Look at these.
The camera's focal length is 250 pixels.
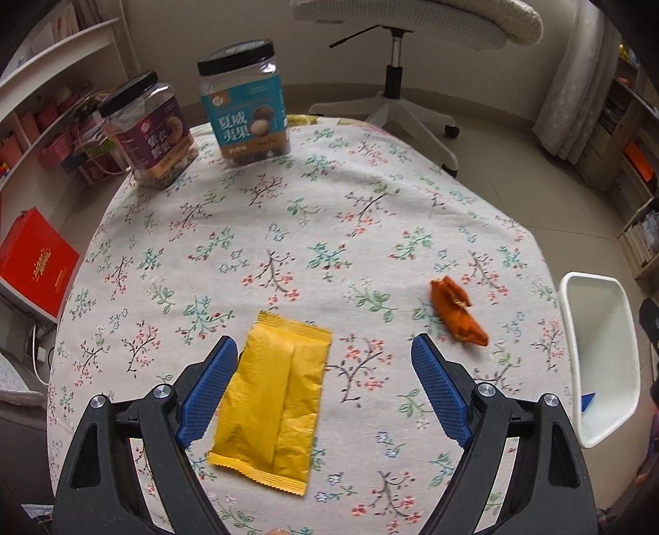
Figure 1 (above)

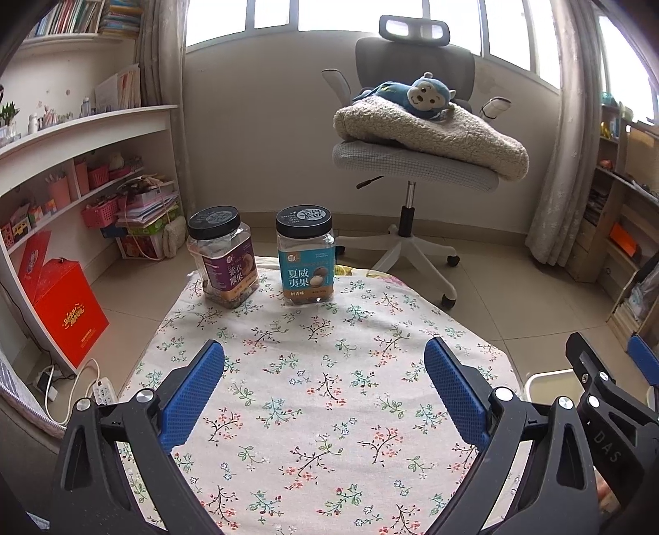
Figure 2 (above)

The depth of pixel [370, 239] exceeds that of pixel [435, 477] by 31.3 in.
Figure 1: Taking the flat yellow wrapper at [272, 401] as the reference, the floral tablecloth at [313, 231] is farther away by 3.6 in.
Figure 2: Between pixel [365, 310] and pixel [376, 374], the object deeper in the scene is pixel [365, 310].
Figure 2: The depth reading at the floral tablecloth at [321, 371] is 13.7 in.
